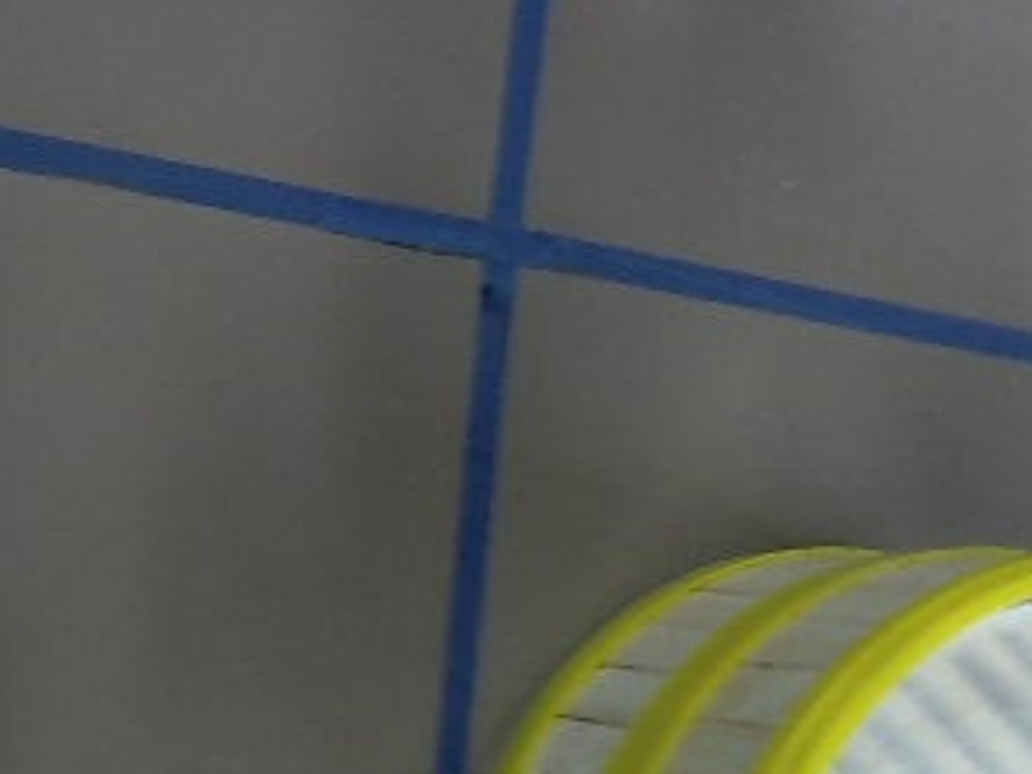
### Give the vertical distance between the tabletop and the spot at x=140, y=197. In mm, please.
Its height is 0 mm.

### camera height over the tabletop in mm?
The camera is at 406 mm.

